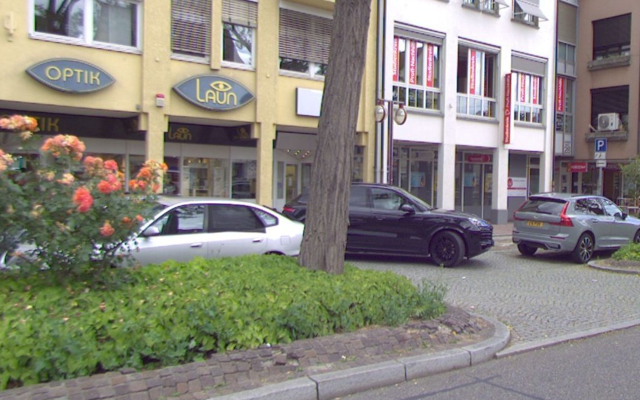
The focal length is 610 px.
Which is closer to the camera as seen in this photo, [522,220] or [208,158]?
[522,220]

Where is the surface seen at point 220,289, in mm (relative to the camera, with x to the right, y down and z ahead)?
(-880, 787, 5866)

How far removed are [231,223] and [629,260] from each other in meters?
8.40

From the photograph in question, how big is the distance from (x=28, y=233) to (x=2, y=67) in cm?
1174

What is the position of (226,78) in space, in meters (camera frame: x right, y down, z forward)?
(-2.57, -3.34, 18.21)

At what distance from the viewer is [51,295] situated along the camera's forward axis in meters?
5.19

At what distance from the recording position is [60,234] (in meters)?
5.81

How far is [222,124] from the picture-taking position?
20.5 metres

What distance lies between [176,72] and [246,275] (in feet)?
41.7

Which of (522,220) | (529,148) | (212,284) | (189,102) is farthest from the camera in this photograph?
(529,148)

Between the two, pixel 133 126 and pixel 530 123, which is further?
pixel 530 123

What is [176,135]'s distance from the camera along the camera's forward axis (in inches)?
790

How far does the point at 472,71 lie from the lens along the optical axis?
937 inches

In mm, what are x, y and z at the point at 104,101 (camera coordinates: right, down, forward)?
(-5372, -2401, 16751)

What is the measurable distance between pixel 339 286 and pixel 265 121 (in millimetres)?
13322

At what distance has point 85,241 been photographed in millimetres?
5375

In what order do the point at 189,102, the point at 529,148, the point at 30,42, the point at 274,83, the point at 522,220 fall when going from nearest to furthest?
the point at 522,220 → the point at 30,42 → the point at 189,102 → the point at 274,83 → the point at 529,148

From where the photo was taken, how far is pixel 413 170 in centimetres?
2584

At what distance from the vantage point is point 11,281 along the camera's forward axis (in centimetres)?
564

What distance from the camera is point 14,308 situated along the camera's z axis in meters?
5.06

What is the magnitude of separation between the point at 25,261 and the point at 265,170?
1376 centimetres

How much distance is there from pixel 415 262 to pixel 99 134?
34.9 feet
